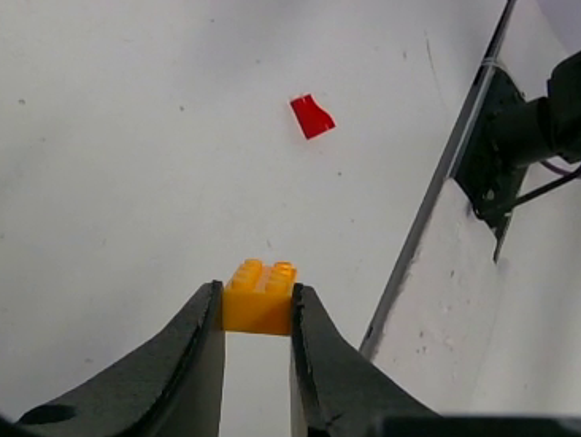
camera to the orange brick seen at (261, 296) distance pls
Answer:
~5.3 inches
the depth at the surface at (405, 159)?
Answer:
~21.9 inches
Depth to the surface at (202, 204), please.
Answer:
~15.5 inches
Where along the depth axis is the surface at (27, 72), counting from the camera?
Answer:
~13.2 inches
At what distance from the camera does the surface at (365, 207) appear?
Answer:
~19.8 inches
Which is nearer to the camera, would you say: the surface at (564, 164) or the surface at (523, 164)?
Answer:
The surface at (523, 164)
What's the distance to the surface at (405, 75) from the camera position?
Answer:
~23.2 inches
